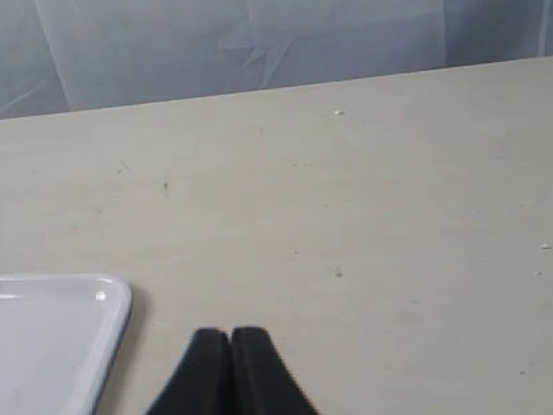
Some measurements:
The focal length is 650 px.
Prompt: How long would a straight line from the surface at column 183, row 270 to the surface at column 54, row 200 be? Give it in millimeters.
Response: 161 mm

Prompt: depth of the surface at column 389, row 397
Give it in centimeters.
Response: 33.8 cm

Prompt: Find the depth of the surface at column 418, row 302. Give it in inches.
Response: 15.5 in

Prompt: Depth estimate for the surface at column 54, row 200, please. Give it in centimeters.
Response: 53.0 cm

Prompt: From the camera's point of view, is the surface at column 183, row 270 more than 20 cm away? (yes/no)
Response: yes

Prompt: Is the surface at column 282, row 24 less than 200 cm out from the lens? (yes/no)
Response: yes

